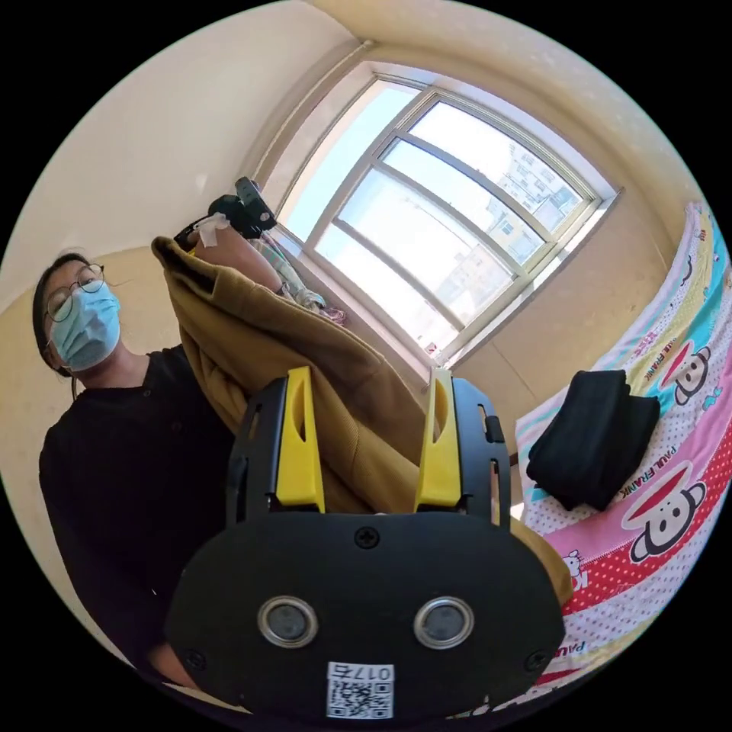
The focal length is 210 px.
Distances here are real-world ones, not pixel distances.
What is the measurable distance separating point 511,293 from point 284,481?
1286mm

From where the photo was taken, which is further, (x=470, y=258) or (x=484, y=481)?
(x=470, y=258)

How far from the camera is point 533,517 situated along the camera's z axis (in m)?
0.350

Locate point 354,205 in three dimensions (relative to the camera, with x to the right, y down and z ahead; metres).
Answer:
(-0.072, -1.128, 1.165)

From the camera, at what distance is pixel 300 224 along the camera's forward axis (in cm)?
144.9

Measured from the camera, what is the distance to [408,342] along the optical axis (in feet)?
4.330

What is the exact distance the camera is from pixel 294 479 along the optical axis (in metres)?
0.064

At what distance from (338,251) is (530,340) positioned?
4.352 ft

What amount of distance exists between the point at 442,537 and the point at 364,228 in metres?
1.536

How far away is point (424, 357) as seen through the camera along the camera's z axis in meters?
1.301

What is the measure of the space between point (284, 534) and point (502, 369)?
1.198 meters

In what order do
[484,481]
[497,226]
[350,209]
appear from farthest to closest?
[350,209], [497,226], [484,481]

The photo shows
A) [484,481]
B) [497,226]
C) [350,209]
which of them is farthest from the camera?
[350,209]

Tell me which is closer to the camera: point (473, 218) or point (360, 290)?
point (473, 218)

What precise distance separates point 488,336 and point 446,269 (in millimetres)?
458

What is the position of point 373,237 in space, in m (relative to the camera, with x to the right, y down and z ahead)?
(0.049, -0.880, 1.212)

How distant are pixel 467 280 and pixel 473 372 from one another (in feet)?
1.717

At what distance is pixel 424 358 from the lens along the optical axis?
1303mm

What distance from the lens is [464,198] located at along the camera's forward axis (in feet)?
2.821

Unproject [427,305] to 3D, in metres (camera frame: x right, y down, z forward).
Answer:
(0.377, -0.418, 1.228)

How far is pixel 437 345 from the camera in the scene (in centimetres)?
129.3

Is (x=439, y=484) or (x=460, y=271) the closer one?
(x=439, y=484)

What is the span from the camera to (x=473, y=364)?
1061mm
